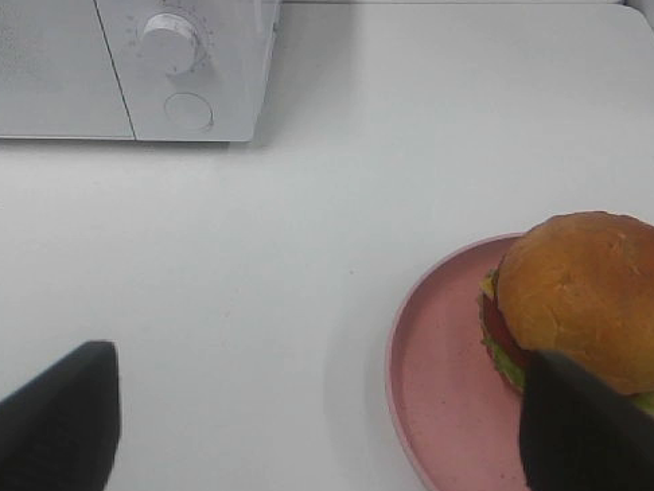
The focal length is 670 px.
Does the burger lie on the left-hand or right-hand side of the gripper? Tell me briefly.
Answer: Easy: right.
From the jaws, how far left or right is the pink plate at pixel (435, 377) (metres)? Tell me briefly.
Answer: Close to 0.066 metres to the right.
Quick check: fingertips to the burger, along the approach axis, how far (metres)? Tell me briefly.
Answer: 0.166 metres from the fingertips.
